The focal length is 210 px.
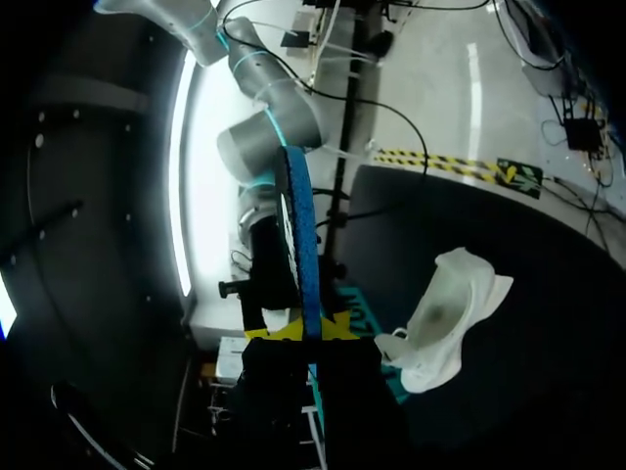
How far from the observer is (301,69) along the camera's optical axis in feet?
7.21

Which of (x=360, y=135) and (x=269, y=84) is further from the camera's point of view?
(x=360, y=135)

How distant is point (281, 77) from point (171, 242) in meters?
2.96

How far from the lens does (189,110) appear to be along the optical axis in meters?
2.19

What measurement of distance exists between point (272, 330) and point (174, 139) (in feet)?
10.99

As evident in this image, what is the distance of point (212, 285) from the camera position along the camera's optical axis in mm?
3462

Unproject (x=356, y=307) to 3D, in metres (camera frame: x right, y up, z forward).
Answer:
(0.126, -0.197, 0.574)

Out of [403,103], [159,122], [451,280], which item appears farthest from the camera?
[159,122]

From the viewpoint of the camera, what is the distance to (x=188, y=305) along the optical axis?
10.542 feet

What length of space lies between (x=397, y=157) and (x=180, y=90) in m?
2.76

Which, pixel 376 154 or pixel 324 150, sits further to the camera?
pixel 324 150

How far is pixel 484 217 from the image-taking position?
0.750 ft

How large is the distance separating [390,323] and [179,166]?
9.928 ft

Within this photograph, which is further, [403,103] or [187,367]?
[187,367]

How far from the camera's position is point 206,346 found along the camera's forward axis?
3.25 metres

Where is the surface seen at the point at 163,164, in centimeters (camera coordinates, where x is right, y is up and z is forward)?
(-196.2, 100.1, 204.7)

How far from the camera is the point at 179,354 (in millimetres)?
2788

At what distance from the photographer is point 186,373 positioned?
2.66 metres

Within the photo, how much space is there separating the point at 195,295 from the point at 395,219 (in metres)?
4.11

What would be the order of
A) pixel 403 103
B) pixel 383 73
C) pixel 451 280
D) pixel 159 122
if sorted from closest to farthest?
pixel 451 280
pixel 403 103
pixel 383 73
pixel 159 122

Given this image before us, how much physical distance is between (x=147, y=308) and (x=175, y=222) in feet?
5.41

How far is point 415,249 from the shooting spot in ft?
1.31

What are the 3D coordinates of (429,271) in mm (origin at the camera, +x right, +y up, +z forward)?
(223, -60, 349)
